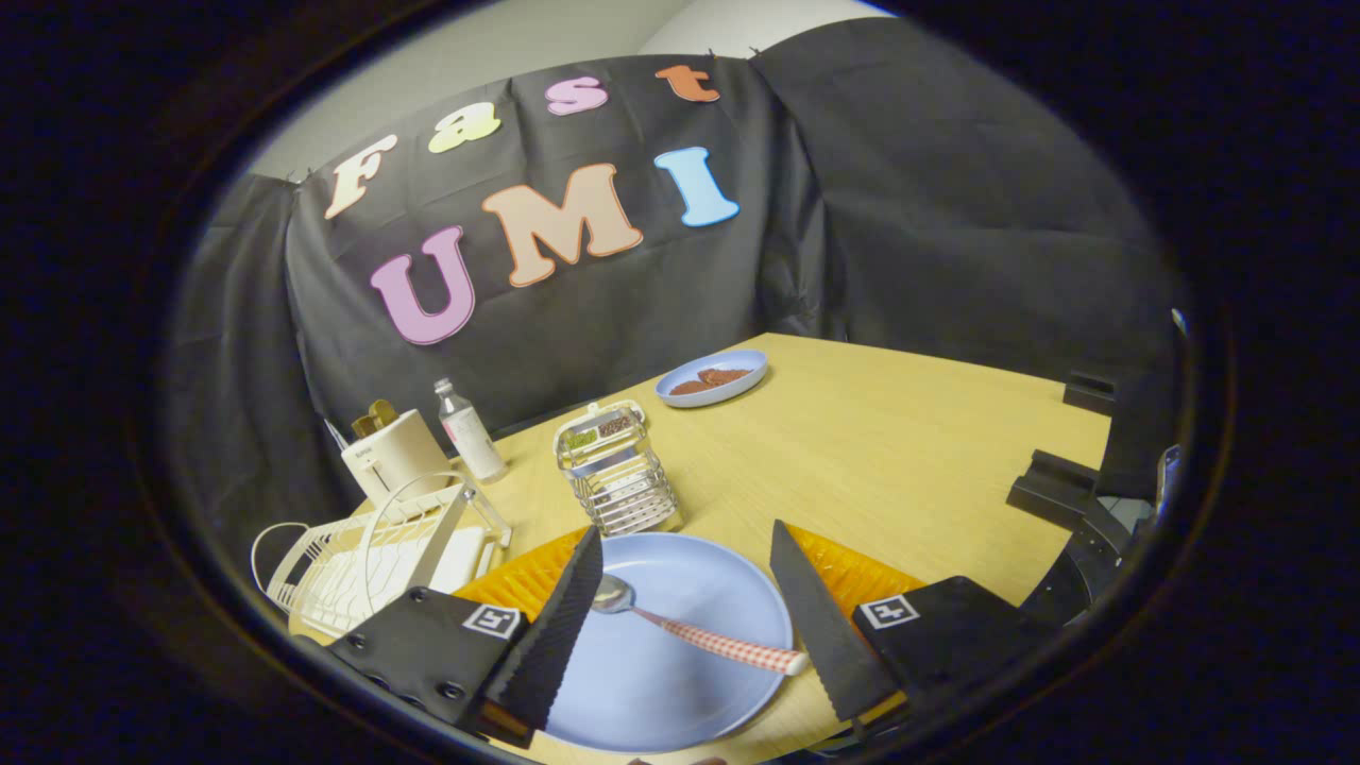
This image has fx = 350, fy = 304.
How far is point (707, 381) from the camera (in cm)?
60.6
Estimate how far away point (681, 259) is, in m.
0.863
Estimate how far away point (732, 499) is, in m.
0.302
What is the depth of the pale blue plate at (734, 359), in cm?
62.9
